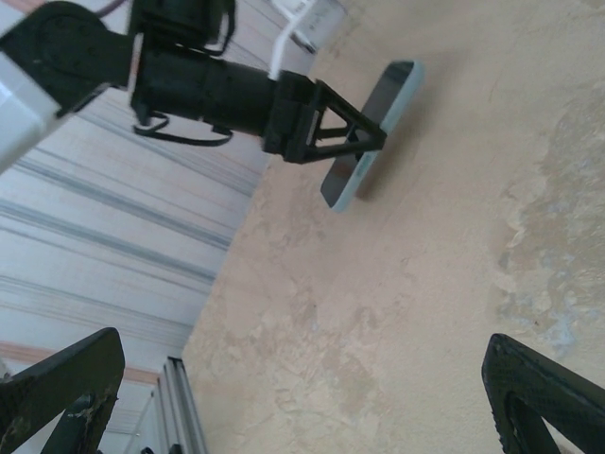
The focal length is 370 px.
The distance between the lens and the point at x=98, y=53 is 10.7in.
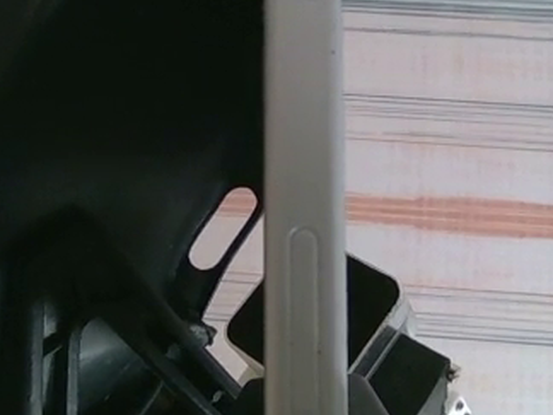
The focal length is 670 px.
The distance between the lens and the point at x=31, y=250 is 4.2in.
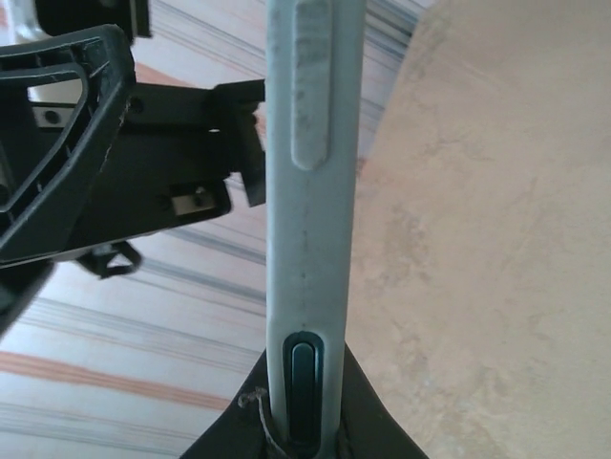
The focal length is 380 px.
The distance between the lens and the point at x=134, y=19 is 7.0in.
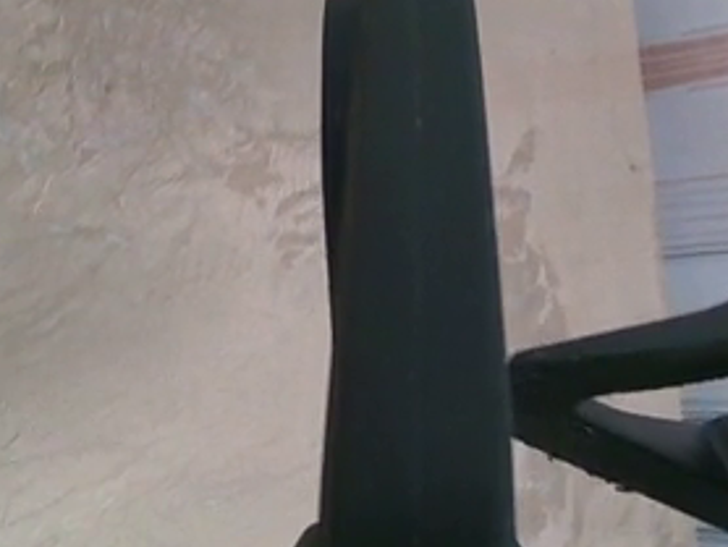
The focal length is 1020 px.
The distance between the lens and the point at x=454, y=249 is 2.8in.
